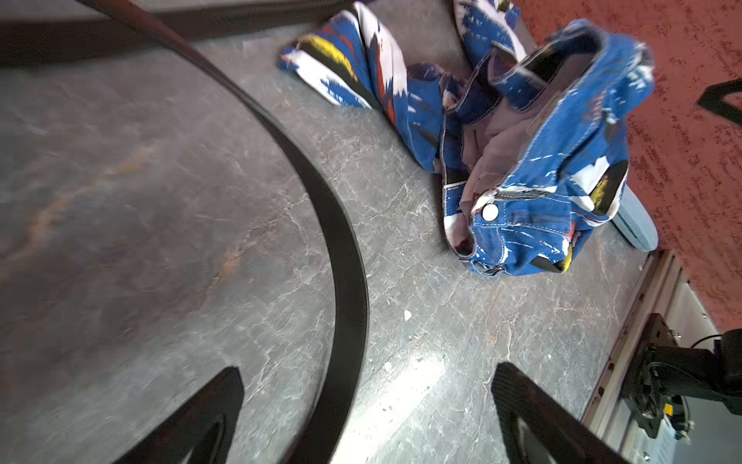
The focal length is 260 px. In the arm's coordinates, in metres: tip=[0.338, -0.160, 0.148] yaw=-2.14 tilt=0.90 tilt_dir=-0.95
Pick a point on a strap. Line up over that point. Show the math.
Strap: pixel (313, 448)
Where the gripper would land: (298, 351)
Error right in the picture ≈ 0.017 m
Error up in the picture ≈ -0.065 m
Picture right, in the arm's axes = (cos(yaw), sin(yaw)) = (cos(-2.14), sin(-2.14)) = (-0.539, -0.842)
Picture up, in the arm's axes = (-sin(yaw), cos(yaw)) = (0.842, -0.539)
Move = error right × picture right + error up × picture up = 0.017 × (-0.539, -0.842) + (-0.065) × (0.842, -0.539) = (-0.064, 0.021) m
Target = tip + move = (0.338, -0.160) + (-0.064, 0.021) = (0.274, -0.139) m
Length of the move = √((-0.064)² + 0.021²) = 0.067 m
Lined up already (within 0.02 m)? 0.067 ≥ 0.02, so no
